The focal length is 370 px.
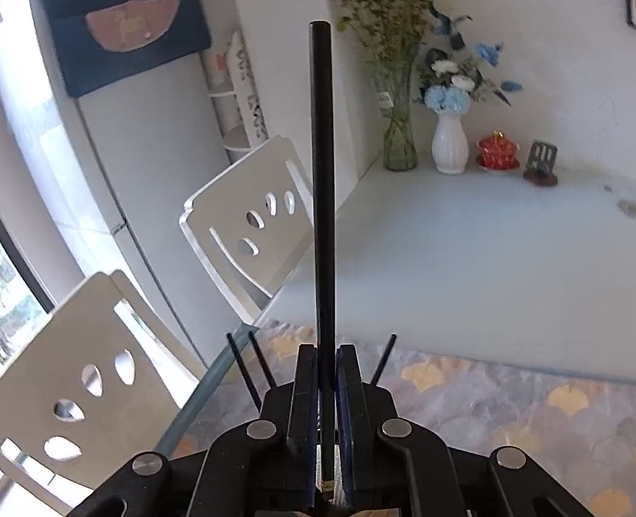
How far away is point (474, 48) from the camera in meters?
0.718

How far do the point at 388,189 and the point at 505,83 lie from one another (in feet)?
1.338

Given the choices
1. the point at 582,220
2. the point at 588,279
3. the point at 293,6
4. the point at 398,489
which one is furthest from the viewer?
the point at 293,6

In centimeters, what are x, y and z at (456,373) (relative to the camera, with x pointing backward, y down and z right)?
(-42.2, 14.4, 17.4)

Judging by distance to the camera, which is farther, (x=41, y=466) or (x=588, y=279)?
(x=588, y=279)

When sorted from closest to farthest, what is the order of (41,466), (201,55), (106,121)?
(41,466) < (106,121) < (201,55)

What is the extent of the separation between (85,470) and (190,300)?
83.7 cm

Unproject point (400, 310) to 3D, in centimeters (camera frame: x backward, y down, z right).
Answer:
(-53.8, 7.8, 12.4)

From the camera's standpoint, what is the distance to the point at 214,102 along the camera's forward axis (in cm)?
115.2

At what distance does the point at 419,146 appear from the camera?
93.0 cm

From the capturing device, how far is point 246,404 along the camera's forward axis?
44.3cm

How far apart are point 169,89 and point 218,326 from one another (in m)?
0.881

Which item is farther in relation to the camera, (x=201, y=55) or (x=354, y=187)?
(x=201, y=55)

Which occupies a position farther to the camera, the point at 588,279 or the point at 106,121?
the point at 106,121

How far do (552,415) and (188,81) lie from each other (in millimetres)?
1237

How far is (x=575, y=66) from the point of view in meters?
0.634

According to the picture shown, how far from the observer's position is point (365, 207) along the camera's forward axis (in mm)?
803

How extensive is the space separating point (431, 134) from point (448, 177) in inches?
5.15

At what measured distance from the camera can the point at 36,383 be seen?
1.229ft

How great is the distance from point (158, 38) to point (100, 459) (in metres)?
1.062

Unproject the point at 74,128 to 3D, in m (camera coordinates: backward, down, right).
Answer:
(-0.745, -0.334, -0.621)

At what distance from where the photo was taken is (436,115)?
2.787ft

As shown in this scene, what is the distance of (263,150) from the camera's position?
763 millimetres
